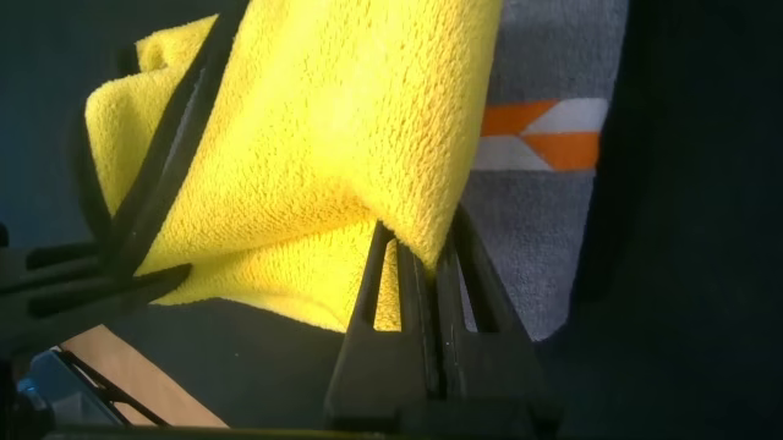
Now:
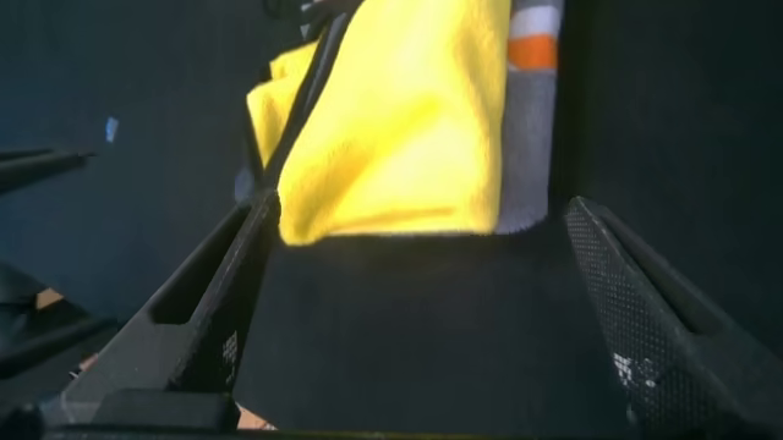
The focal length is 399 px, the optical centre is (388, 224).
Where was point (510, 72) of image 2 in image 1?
[537, 173]
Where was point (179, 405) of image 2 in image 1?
on the gripper
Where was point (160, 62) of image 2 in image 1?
hidden
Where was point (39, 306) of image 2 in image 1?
hidden
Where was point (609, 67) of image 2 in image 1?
[662, 157]
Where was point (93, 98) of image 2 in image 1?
hidden
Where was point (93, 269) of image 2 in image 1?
hidden
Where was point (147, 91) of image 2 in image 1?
hidden
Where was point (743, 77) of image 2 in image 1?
out of view
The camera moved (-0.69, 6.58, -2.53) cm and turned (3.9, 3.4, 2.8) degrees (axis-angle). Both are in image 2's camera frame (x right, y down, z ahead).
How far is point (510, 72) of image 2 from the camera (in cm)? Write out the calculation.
Match in image 1: (537, 173)
Lens distortion: small
Without the rotation = (537, 173) rotated by (-3.9, -3.4, -2.8) degrees = (508, 195)
Disparity in y = 195 - 72 = 123 px
Pixels from centre = 195 - 224 = -29 px
Depth = (focal length * move down - pixels from centre * move ahead) / disparity = (399 * 6.58 - (-29) * (-2.53)) / 123 = (2625.42 - 73.37) / 123 = 2552.05 / 123 = 20.7 cm
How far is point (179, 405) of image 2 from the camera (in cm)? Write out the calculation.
Match in image 1: it moves with the camera, so can't triangulate
Depth by eye ≈ 6.5 cm
